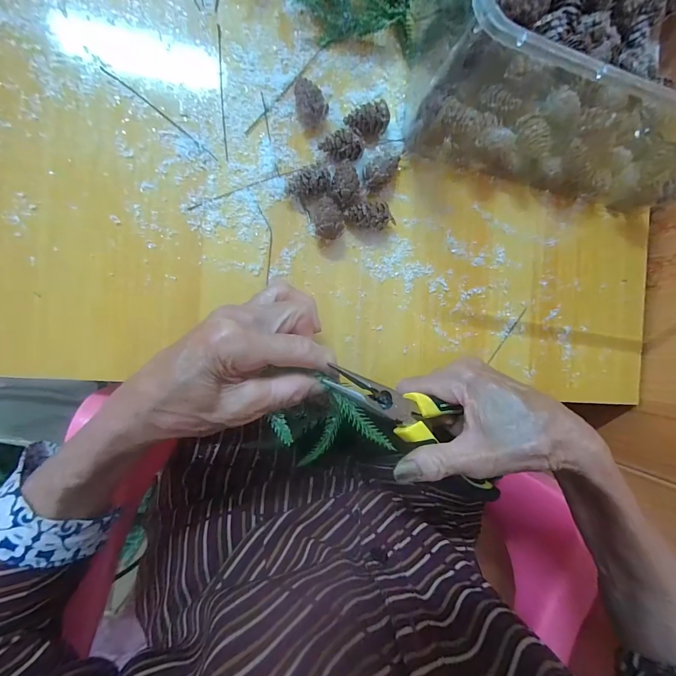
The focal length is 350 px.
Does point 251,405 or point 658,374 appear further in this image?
point 658,374

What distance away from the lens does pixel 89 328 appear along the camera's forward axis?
0.829ft

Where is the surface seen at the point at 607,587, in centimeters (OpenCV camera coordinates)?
(20.2, 18.7, 26.1)

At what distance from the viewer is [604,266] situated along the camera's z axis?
0.340 metres

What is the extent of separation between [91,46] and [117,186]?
10.0cm

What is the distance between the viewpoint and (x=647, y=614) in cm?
23.6

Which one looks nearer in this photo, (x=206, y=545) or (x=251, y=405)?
(x=251, y=405)

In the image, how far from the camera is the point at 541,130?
0.902 ft

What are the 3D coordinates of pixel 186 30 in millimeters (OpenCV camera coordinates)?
(-115, -233, 263)

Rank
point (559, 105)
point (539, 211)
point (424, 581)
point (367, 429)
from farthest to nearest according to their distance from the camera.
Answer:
1. point (539, 211)
2. point (559, 105)
3. point (424, 581)
4. point (367, 429)

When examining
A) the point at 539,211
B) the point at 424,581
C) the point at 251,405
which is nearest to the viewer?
the point at 251,405

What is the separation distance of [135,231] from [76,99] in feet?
0.326

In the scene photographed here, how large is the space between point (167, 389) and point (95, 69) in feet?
0.799

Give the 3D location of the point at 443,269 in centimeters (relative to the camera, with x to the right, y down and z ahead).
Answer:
(9.3, -6.0, 30.7)

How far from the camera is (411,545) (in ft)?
0.923

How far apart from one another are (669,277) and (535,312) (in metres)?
0.147

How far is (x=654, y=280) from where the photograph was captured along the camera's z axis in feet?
1.164

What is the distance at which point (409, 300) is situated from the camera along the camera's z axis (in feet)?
0.983

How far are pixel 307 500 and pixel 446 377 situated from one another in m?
0.174

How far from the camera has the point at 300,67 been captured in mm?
279

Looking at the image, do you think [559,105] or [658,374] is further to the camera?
[658,374]

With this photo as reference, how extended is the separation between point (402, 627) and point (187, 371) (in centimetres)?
18.2

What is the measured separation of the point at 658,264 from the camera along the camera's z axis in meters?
0.353
